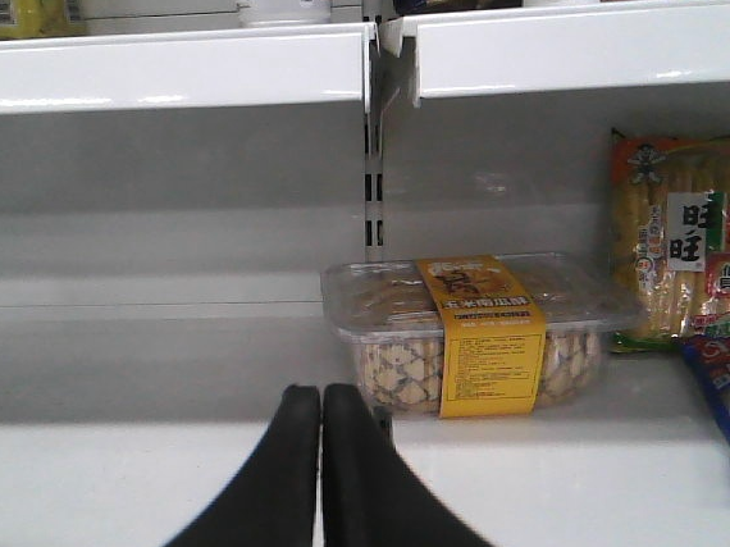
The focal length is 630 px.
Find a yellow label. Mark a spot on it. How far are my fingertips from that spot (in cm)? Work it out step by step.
Where the fingertips would meet: pixel (321, 431), depth ≈ 12.0 cm
Yellow label: pixel (492, 319), depth ≈ 46.7 cm
Forward = object depth − fingertip depth = 46.7 − 12.0 = 34.7 cm
Right of the fingertips ≈ 12.5 cm
Down from the fingertips ≈ 0.4 cm
Straight-line distance = √(forward² + right² + down²) = √(34.7² + 12.5² + 0.4²) = 36.9 cm
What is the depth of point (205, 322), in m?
0.69
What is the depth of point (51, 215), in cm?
67.7
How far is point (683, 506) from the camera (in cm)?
40.4
